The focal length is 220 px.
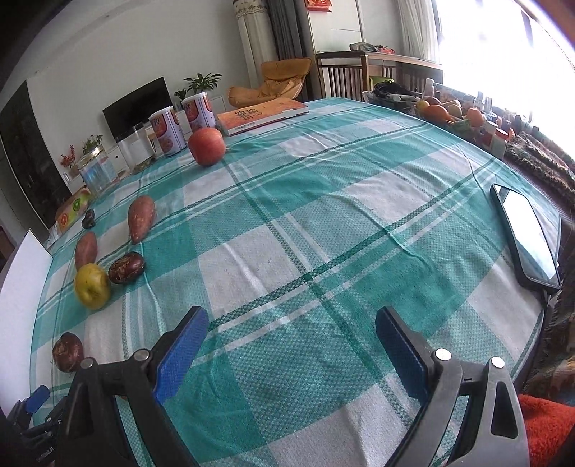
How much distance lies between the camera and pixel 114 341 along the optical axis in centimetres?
14.8

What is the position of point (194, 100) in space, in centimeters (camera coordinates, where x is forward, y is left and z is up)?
(39.2, 22.2, 33.6)

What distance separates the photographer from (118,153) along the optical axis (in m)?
1.89

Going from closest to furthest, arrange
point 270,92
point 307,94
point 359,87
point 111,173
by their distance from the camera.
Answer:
point 111,173 < point 359,87 < point 270,92 < point 307,94

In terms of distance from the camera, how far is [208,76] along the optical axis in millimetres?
1990

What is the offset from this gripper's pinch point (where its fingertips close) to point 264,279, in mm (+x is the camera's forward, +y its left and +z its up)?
(47, 22, 11)

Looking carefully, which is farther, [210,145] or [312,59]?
[312,59]

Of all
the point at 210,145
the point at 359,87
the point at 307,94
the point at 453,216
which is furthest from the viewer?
the point at 307,94

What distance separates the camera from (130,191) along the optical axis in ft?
1.21

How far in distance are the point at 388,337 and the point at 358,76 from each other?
222.3cm

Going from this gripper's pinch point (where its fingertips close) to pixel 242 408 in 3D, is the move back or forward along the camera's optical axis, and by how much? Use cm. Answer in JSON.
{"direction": "back", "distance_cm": 1.9}

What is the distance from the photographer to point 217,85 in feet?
6.95

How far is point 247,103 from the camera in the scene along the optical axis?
1.58m

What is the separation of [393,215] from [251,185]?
7.02 inches

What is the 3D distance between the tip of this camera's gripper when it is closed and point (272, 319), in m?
0.03

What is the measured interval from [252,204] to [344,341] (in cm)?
17.7

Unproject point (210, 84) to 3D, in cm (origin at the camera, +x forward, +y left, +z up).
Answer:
(203.0, 97.9, 197.9)

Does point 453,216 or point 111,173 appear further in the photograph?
point 111,173

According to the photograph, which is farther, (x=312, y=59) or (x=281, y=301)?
(x=312, y=59)

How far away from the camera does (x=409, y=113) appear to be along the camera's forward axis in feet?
1.90

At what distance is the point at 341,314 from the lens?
0.14 meters

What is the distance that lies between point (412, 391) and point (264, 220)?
0.646ft

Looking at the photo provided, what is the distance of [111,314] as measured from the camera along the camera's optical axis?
0.17 meters

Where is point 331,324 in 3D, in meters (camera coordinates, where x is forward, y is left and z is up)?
(0.141, -0.027, -0.052)

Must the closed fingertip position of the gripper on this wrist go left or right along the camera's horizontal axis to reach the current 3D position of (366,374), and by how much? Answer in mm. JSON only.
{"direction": "right", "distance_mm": 45}

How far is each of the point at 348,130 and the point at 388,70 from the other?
272.0cm

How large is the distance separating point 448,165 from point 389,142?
0.351ft
